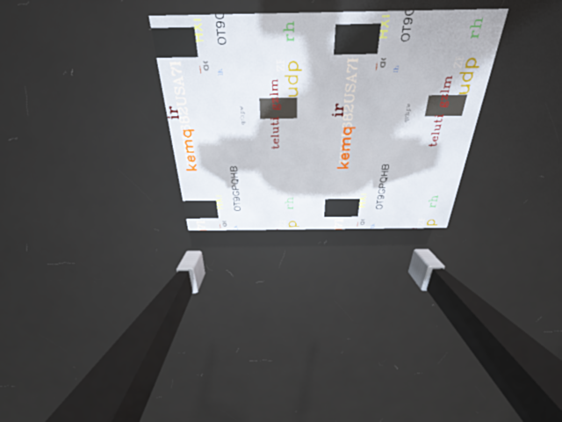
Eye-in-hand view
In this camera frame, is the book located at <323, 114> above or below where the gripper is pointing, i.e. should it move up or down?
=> up
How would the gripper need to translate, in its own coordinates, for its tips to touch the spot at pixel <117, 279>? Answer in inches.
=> 7.5 to the left, then 4.1 down, then 4.5 forward
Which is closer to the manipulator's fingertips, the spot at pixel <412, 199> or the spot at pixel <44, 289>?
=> spot at pixel <412, 199>
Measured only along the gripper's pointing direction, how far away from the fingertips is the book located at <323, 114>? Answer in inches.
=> 3.8
